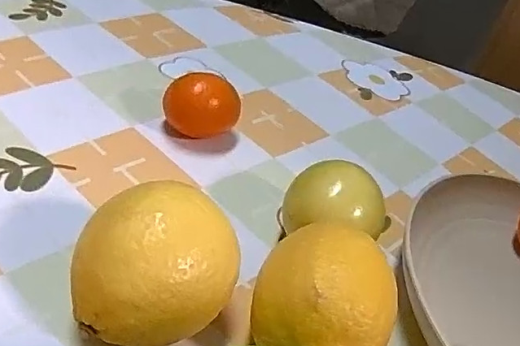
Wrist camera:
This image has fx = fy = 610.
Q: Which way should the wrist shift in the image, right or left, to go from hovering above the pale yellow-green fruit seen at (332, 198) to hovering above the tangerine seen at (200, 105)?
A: Left.
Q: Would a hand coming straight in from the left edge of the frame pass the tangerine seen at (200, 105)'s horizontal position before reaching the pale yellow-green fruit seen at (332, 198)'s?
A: Yes.
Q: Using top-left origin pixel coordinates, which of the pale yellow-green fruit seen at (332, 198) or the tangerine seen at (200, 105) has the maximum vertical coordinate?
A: The pale yellow-green fruit.
